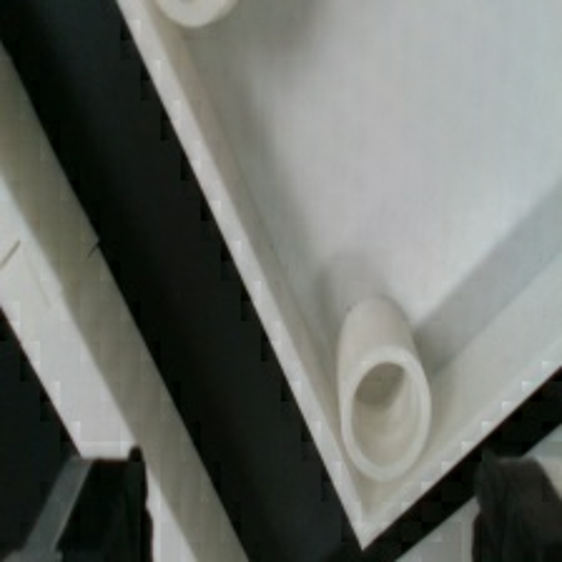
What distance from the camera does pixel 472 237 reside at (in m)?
0.160

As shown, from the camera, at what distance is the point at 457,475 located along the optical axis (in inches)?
7.08

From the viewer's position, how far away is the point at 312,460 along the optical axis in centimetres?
18.3

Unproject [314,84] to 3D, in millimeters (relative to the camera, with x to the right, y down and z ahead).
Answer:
(11, -40, 148)

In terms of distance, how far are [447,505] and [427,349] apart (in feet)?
0.146

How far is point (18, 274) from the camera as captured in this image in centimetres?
14.2

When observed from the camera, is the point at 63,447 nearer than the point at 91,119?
No

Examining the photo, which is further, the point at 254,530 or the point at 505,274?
the point at 254,530

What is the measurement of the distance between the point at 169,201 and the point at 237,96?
3.6 centimetres

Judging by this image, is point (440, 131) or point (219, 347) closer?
point (440, 131)

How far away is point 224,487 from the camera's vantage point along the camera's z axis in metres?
0.186

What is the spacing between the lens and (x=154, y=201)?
0.158m

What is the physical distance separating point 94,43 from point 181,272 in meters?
0.057

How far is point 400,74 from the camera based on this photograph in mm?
147

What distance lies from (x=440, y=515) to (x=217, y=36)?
0.152 m

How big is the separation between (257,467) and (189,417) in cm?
3.4

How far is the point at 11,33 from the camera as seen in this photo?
0.479 feet

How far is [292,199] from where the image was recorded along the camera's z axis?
157 millimetres

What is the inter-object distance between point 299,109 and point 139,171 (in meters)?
0.064

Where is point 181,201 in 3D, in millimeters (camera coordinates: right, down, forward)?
(-41, -17, 158)

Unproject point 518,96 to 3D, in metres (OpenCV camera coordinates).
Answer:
(0.087, -0.038, 0.148)
